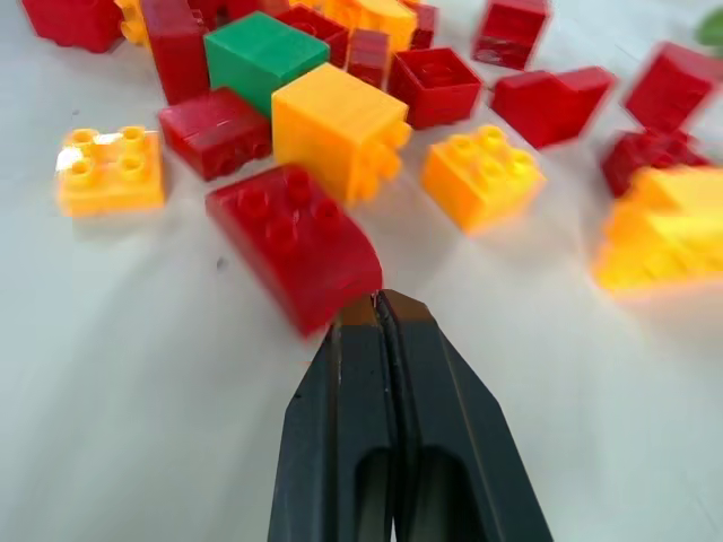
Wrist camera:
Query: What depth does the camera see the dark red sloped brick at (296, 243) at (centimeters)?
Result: The camera is 12.8 cm from the dark red sloped brick at (296, 243).
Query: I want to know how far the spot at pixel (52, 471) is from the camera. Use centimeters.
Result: Its depth is about 10.4 cm.
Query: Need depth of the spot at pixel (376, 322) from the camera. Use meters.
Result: Approximately 0.078 m.
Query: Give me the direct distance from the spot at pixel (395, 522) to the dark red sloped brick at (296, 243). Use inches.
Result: 3.2 in
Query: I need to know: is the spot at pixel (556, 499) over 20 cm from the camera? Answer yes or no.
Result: no
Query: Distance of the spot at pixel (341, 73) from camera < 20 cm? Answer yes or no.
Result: yes
